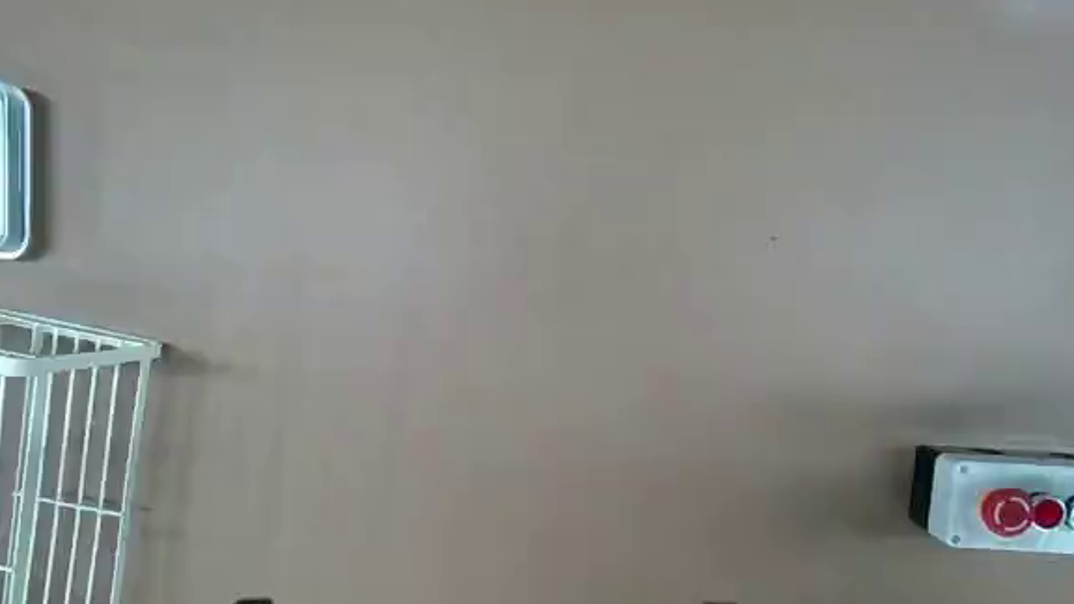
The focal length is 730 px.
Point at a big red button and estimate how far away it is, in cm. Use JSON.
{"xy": [1005, 509], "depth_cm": 55.5}
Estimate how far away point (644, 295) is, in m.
0.63
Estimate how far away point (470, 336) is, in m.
0.64
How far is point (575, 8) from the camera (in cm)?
60.4
